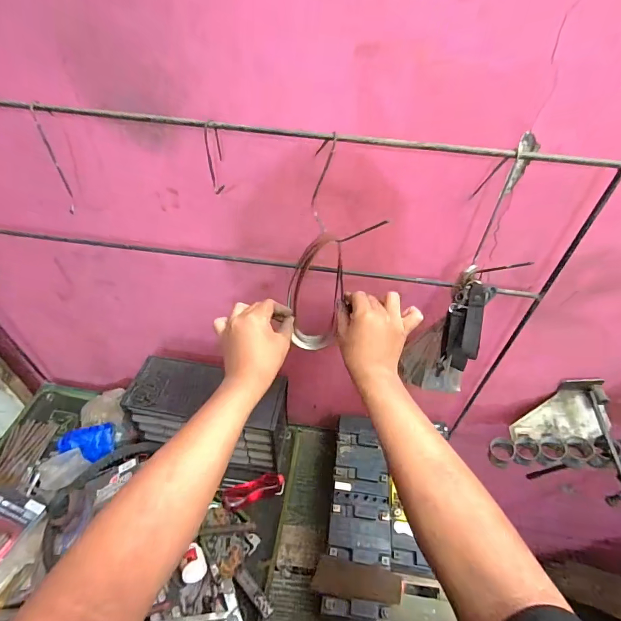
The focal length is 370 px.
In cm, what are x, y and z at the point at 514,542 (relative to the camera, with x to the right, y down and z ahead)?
(18.3, 20.9, 32.9)

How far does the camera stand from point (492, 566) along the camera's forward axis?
320 mm

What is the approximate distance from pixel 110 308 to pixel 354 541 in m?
0.65

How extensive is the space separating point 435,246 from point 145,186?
43.1cm

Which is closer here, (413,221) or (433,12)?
(433,12)

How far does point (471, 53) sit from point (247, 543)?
81.4cm

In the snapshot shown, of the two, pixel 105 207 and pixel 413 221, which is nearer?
pixel 413 221

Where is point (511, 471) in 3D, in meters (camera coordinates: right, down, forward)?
(0.593, 0.473, 1.081)

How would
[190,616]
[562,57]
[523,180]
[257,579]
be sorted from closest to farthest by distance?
[562,57]
[523,180]
[190,616]
[257,579]

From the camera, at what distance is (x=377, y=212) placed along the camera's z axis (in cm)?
50.6

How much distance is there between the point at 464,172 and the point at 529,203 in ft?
0.32

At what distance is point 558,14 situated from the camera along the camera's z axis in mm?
340

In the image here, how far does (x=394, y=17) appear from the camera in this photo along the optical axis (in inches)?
14.37

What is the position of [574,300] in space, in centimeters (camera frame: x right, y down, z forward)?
(40.4, -1.6, 55.9)

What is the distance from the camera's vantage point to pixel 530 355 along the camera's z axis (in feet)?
2.20

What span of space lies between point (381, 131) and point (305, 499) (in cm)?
71.3

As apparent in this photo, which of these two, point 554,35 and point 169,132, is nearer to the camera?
point 554,35

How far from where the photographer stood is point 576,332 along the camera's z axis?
607 millimetres

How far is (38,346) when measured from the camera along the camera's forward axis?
2.829 feet

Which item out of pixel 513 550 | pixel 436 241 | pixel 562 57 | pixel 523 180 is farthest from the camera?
pixel 436 241

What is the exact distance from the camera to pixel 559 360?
0.66 metres

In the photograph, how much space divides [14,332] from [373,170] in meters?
0.85

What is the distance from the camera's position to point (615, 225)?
47.1 cm
